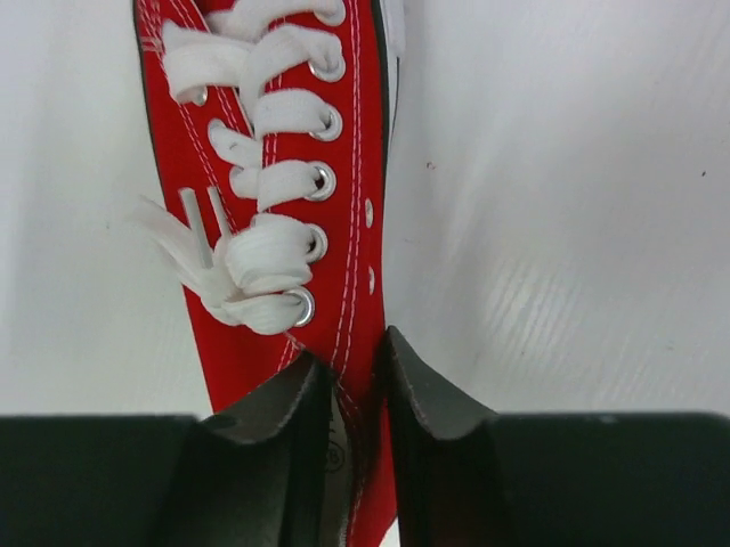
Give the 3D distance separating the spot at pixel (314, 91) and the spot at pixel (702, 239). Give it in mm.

135 millimetres.

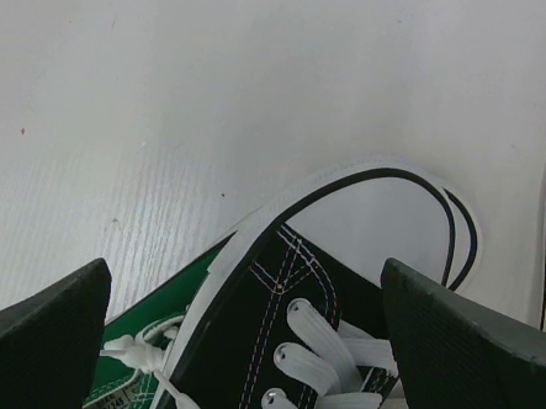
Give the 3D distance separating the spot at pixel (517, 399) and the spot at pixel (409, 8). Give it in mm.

253 millimetres.

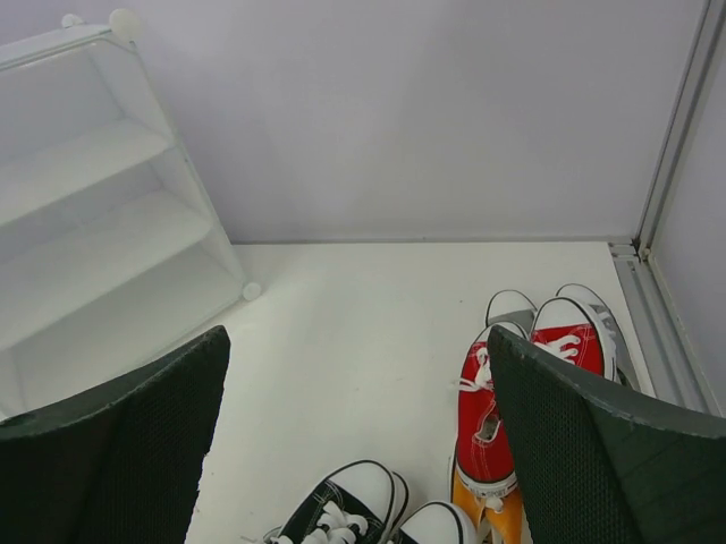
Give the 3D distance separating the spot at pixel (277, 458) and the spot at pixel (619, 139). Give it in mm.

711 millimetres.

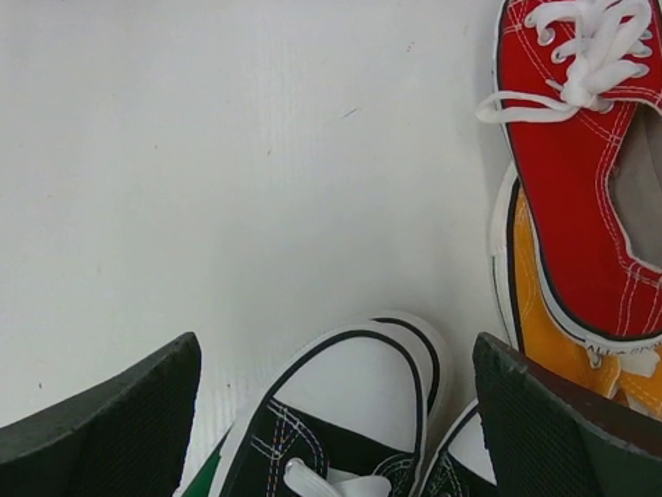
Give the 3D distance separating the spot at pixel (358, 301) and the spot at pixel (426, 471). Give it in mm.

111 millimetres.

